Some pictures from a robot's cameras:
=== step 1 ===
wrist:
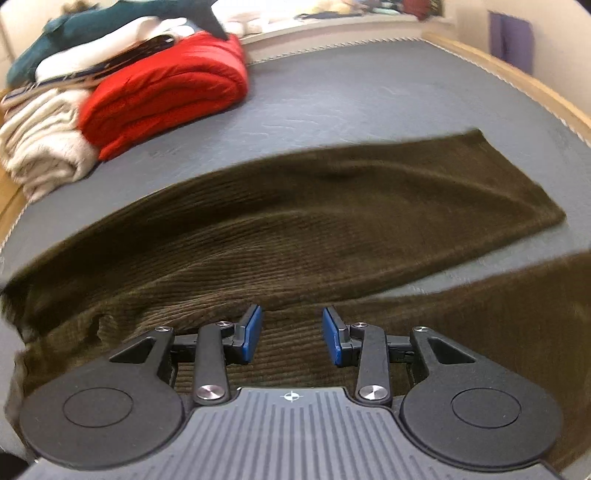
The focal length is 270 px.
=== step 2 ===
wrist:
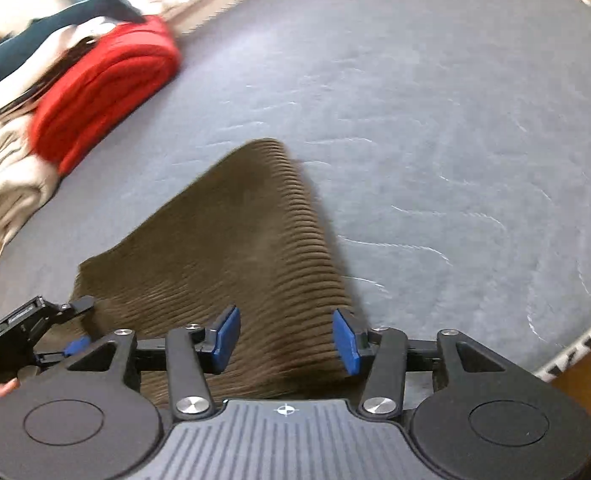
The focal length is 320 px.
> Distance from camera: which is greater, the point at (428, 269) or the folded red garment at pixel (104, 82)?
folded red garment at pixel (104, 82)
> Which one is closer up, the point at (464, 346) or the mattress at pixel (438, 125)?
point at (464, 346)
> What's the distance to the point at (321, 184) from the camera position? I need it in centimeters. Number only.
32.5
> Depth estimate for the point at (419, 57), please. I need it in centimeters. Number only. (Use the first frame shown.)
83.2
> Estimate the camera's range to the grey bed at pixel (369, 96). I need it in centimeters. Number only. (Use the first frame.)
63.4
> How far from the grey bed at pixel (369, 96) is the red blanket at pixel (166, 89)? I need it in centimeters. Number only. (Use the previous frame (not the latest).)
61.2
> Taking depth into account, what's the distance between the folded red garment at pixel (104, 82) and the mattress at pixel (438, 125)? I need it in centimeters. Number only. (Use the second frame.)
98.5
